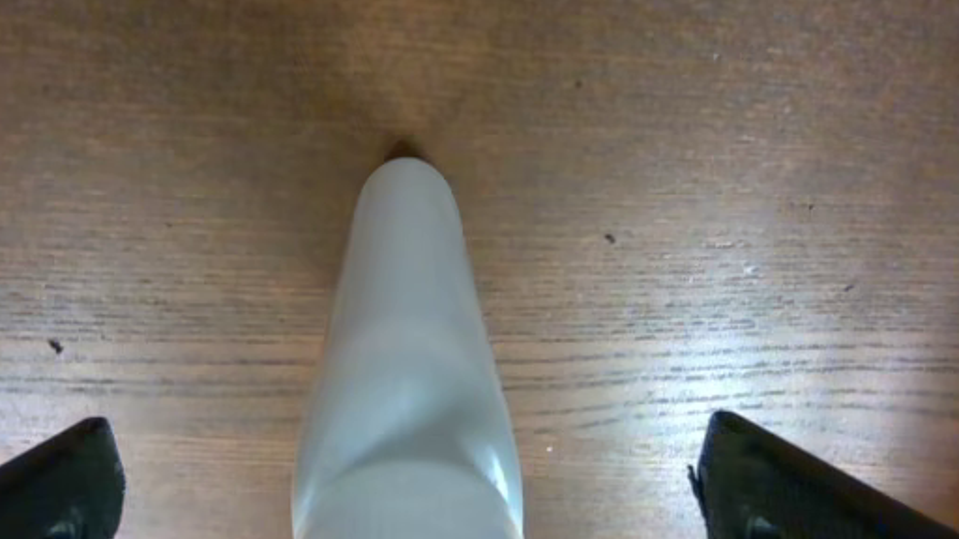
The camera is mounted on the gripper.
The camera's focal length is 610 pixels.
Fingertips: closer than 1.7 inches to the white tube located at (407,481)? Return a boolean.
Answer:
true
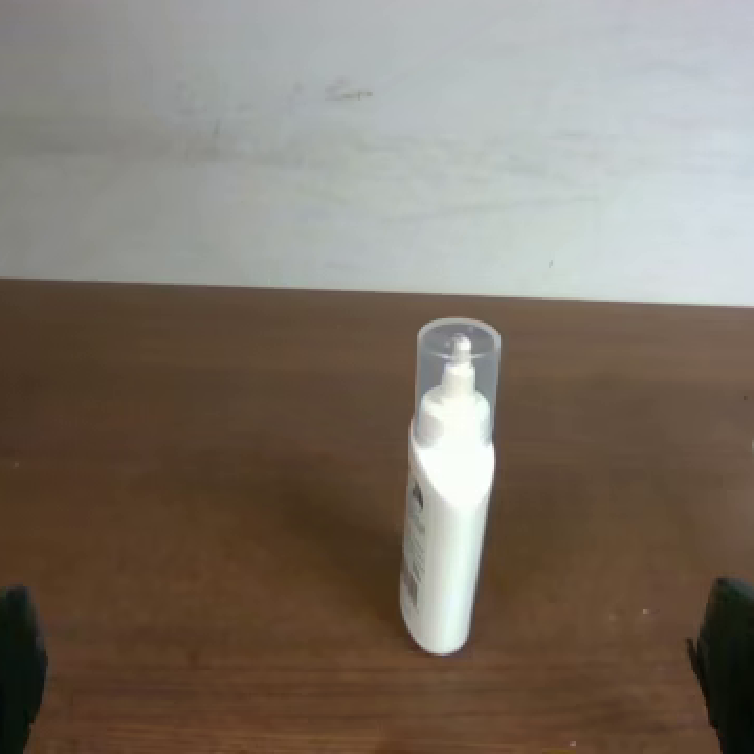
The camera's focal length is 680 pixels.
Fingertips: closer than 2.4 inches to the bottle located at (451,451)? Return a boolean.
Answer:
false
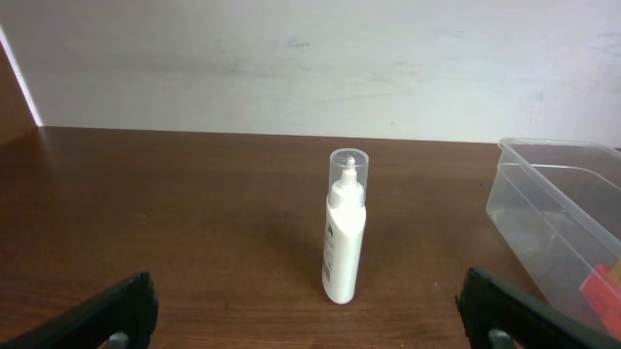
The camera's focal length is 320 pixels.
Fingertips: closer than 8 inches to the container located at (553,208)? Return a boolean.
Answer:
false
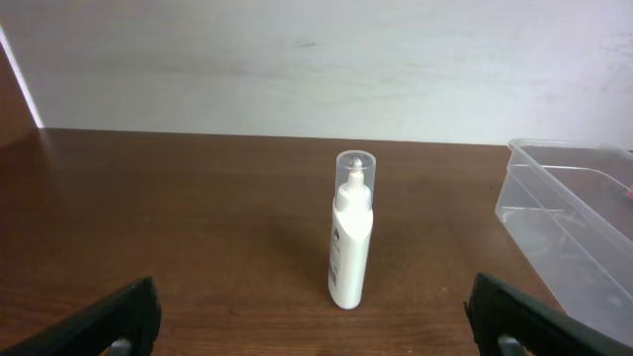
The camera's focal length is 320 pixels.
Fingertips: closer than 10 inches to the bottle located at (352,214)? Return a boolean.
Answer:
true
